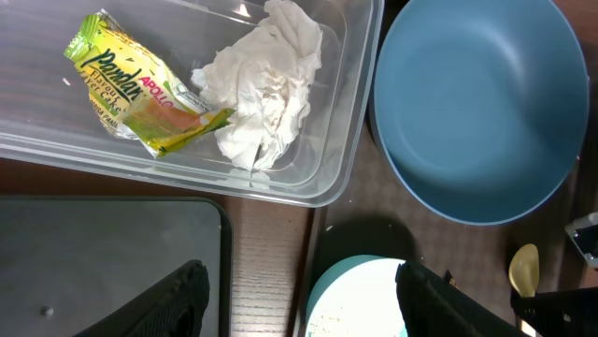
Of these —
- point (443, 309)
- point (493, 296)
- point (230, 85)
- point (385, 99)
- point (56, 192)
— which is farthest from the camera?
point (493, 296)

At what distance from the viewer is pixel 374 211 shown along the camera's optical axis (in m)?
0.28

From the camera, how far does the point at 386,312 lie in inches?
10.63

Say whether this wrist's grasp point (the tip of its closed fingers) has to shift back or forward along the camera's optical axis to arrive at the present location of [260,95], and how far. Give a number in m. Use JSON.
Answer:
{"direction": "forward", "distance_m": 0.107}

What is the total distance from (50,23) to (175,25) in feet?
0.28

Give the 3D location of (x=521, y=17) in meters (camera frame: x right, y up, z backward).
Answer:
(0.193, 0.132, -0.263)

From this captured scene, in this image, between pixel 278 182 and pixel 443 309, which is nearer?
pixel 443 309

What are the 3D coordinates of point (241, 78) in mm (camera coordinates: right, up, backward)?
(-39, 59, -196)

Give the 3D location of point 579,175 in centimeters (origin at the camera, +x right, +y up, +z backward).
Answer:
(29.8, -0.7, -32.1)

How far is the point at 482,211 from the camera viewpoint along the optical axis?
0.26 meters

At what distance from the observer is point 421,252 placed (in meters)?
0.29

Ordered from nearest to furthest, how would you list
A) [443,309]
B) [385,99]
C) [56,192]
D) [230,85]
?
[443,309], [230,85], [56,192], [385,99]

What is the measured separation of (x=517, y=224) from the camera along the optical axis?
30.9cm

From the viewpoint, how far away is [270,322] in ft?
0.86

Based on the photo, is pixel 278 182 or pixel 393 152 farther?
pixel 393 152

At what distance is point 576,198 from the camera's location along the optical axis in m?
0.32

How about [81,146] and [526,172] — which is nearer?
[81,146]

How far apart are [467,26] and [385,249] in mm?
220

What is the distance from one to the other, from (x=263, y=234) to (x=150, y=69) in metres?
0.15

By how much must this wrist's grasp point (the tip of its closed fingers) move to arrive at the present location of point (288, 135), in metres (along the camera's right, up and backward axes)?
(-0.009, 0.059, -0.137)

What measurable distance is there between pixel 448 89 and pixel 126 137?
0.900 feet

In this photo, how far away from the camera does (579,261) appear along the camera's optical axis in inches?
12.74

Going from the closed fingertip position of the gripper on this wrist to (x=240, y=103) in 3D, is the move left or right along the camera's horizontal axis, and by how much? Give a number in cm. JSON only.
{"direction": "left", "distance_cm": 3.9}

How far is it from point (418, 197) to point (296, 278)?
12.4 centimetres

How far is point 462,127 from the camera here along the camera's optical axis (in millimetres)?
291

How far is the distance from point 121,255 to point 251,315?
0.12 metres

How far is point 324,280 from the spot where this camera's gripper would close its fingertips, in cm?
17.2
